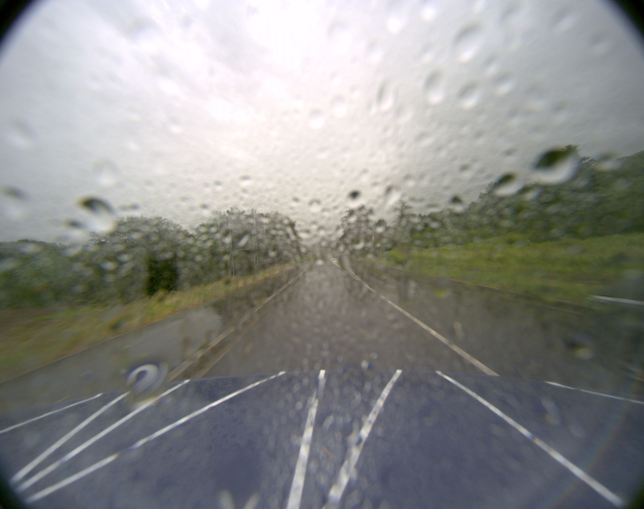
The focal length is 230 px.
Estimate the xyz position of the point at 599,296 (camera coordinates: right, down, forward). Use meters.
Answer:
(6.16, 0.89, 5.05)

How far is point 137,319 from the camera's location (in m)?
5.74

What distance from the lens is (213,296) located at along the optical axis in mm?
8316

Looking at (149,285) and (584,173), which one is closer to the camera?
(149,285)

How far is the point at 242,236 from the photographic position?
17.6 metres

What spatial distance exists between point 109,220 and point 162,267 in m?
7.78

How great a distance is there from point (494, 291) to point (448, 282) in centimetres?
284

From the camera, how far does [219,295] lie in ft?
28.1

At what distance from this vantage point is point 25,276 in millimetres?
35459

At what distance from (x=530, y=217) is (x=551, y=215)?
10.3m

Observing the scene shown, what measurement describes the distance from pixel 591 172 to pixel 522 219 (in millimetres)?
15640

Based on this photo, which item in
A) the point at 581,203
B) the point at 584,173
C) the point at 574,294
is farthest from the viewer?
the point at 581,203

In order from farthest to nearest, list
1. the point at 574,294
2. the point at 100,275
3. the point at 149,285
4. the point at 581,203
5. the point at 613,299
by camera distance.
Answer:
the point at 581,203
the point at 149,285
the point at 100,275
the point at 574,294
the point at 613,299

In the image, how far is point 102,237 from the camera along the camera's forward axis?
82.1 feet

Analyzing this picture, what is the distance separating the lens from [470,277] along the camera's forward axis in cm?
1002

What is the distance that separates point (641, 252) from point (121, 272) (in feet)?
123

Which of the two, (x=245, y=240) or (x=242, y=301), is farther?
(x=245, y=240)

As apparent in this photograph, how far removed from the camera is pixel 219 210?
42.5 metres

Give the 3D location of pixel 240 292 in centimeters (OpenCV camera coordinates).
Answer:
(-383, 164, 1043)

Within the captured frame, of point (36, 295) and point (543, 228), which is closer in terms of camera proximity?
point (36, 295)

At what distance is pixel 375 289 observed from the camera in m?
9.42

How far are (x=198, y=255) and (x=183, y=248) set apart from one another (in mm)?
1936

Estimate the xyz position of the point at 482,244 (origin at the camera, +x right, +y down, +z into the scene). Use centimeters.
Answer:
(3236, -255, 4602)
